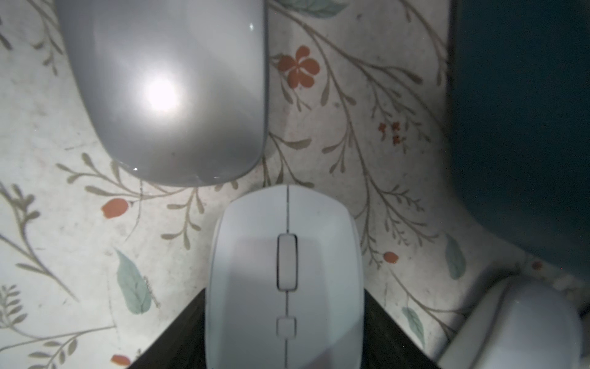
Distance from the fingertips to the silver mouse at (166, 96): 0.089 metres.
